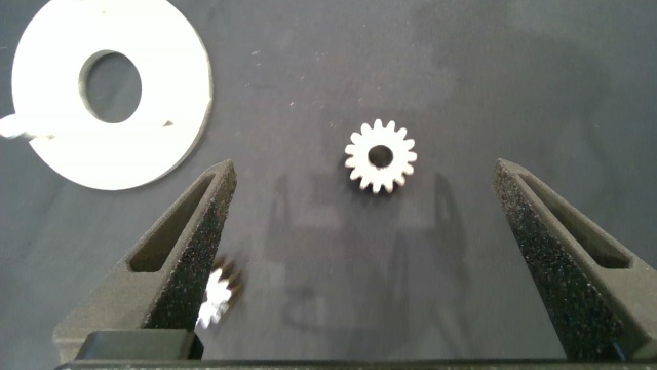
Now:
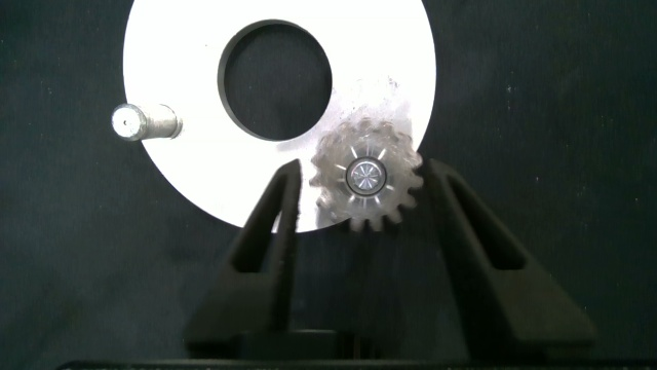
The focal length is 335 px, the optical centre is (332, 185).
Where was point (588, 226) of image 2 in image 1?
[336, 125]
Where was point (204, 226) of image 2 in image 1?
[90, 196]
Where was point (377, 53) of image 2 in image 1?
[165, 52]
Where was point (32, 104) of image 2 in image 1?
out of view
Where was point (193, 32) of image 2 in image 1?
[54, 68]
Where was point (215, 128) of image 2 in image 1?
[79, 124]
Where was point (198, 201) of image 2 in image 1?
[78, 176]
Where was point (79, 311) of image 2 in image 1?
[12, 289]
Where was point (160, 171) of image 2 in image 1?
[50, 162]
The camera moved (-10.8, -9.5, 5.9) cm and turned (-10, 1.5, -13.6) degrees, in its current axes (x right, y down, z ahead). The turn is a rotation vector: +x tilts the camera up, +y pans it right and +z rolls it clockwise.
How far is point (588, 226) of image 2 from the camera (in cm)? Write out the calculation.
Same point in image 1: (336, 125)
Lens distortion: small
With the camera's turn undone = (336, 125) rotated by (10, -1.5, 13.6) degrees = (349, 64)
Shift in x = 349 − 588 = -239 px
Pixels from centre = 349 − 332 = 17 px
Depth = (focal length × move right − pixels from centre × move ahead) ÷ shift = (335 × (-10.8) − 17 × 5.9) ÷ (-239) = (-3618 − 100.3) ÷ (-239) = -3718.3 ÷ (-239) = 15.6 cm
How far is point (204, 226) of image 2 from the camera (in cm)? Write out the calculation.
Same point in image 1: (90, 196)
Lens distortion: small
With the camera's turn undone = (90, 196) rotated by (10, -1.5, 13.6) degrees = (82, 76)
Shift in y = 76 − 226 = -150 px
Pixels from centre = 76 − 185 = -109 px
Depth = (focal length × move down − pixels from centre × move ahead) ÷ shift = (335 × (-9.5) − (-109) × 5.9) ÷ (-150) = (-3182.5 − (-643.1)) ÷ (-150) = -2539.4 ÷ (-150) = 16.9 cm
